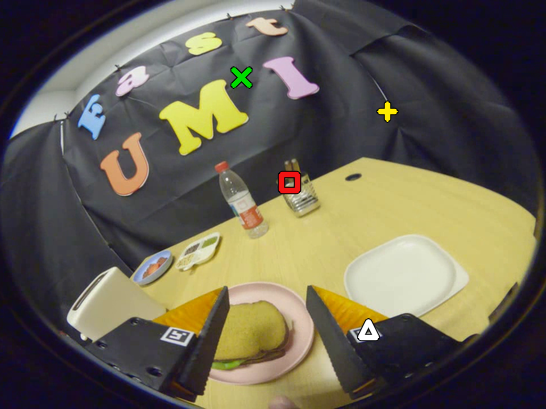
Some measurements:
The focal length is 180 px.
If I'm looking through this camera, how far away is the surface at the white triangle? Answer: approximately 6.0 centimeters
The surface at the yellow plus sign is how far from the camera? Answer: approximately 71.8 centimeters
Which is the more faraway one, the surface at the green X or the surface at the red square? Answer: the surface at the green X
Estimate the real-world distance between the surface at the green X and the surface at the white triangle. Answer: approximately 101.1 centimeters
